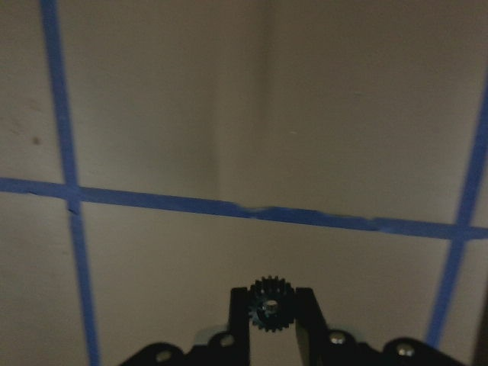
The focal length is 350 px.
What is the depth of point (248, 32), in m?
0.187
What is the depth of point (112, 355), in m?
0.272
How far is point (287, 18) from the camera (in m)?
0.183
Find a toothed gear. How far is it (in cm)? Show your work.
Position in the image: (271, 295)
Edge pixels: (271, 277), (271, 330)
Size in the image = 330 - 277 = 53 px
Real size ≈ 2.2 cm
Distance = focal length * real size / size in the image = 350 * 2.2 / 53 = 14.5 cm
